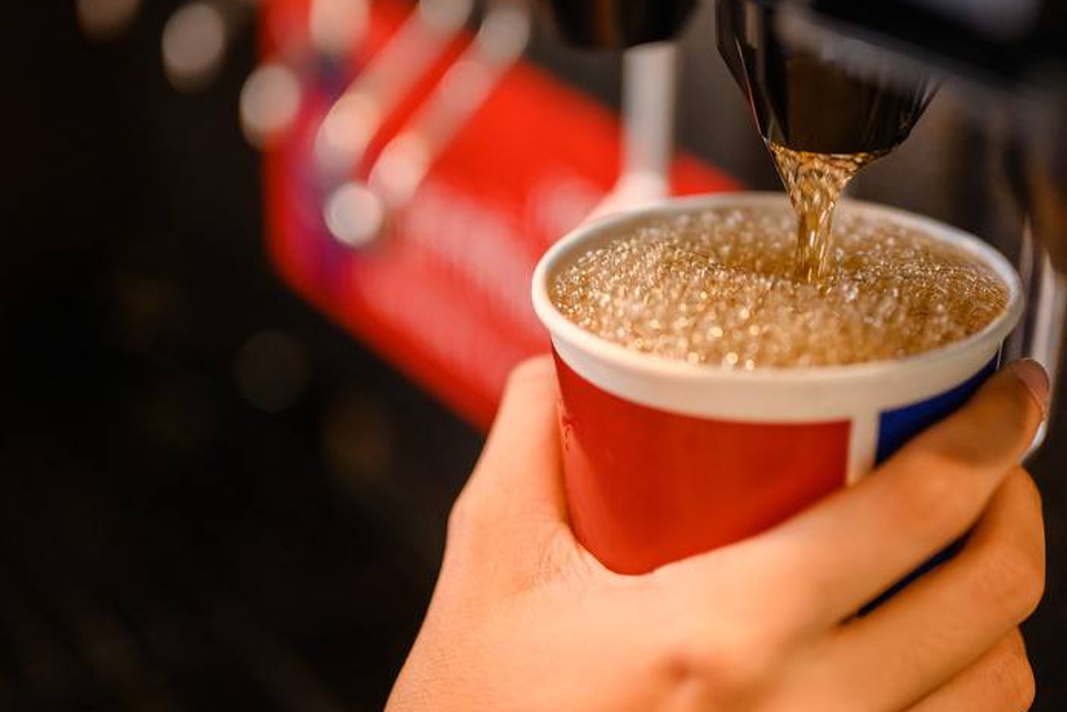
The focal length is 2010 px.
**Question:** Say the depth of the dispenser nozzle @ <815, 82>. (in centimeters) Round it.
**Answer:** 36 centimeters

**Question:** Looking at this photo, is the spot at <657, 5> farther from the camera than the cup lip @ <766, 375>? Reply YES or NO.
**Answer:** YES

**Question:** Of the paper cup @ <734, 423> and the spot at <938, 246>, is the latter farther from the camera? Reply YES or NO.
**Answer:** YES

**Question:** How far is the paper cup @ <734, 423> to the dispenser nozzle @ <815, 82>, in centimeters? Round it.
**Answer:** 6 centimeters

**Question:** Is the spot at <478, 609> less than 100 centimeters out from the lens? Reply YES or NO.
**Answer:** YES

